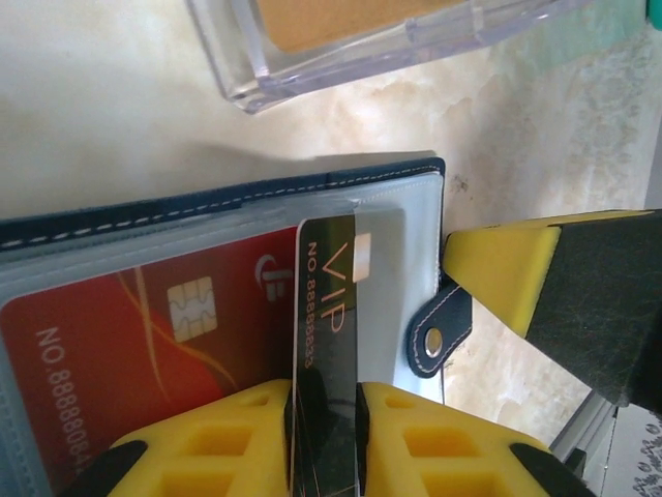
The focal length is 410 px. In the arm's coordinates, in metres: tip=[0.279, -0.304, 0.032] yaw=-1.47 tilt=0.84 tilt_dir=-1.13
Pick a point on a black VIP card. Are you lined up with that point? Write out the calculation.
Black VIP card: pixel (329, 300)
Where the gripper would land if lowered straight down: (327, 400)
Offset right in the image ≈ -0.002 m
Offset up in the image ≈ 0.024 m
Image right, in the arm's axes = (cos(yaw), sin(yaw)) = (cos(-1.47), sin(-1.47)) = (0.101, -0.995)
Image up, in the arm's axes = (-sin(yaw), cos(yaw)) = (0.995, 0.101)
Move = offset right · image right + offset up · image up = -0.002 · (0.101, -0.995) + 0.024 · (0.995, 0.101) = (0.024, 0.004) m
New position = tip + move = (0.279, -0.304) + (0.024, 0.004) = (0.303, -0.300) m
Length of the move = √(0.024² + 0.004²) = 0.024 m
Lined up (within 0.02 m)? 0.024 ≥ 0.02, so no
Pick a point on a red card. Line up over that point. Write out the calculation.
Red card: pixel (134, 342)
Where the gripper would land if lowered straight down: (327, 400)
Offset right in the image ≈ -0.038 m
Offset up in the image ≈ 0.023 m
Image right, in the arm's axes = (cos(yaw), sin(yaw)) = (cos(-1.47), sin(-1.47)) = (0.101, -0.995)
Image up, in the arm's axes = (-sin(yaw), cos(yaw)) = (0.995, 0.101)
Move = offset right · image right + offset up · image up = -0.038 · (0.101, -0.995) + 0.023 · (0.995, 0.101) = (0.019, 0.040) m
New position = tip + move = (0.279, -0.304) + (0.019, 0.040) = (0.298, -0.264) m
Length of the move = √(0.019² + 0.040²) = 0.044 m
Lined up already (within 0.02 m)? 0.044 ≥ 0.02, so no
